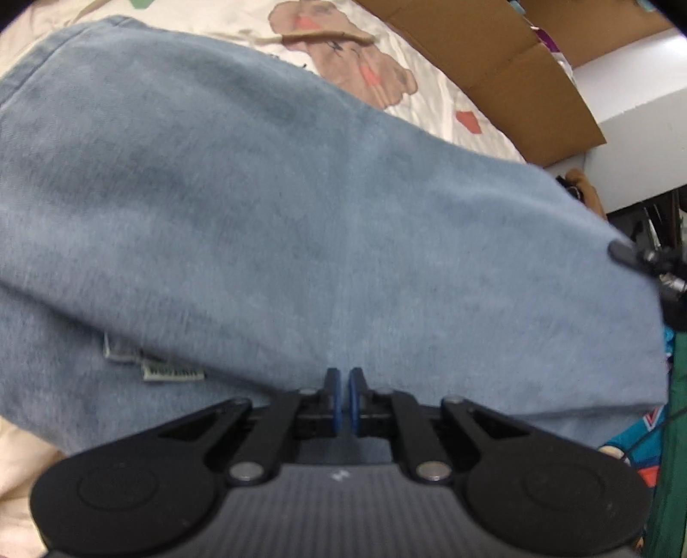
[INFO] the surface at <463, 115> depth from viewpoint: 423mm
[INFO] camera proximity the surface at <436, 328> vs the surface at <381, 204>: the surface at <436, 328>
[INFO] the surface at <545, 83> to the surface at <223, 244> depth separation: 244mm
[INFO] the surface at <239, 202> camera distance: 152mm
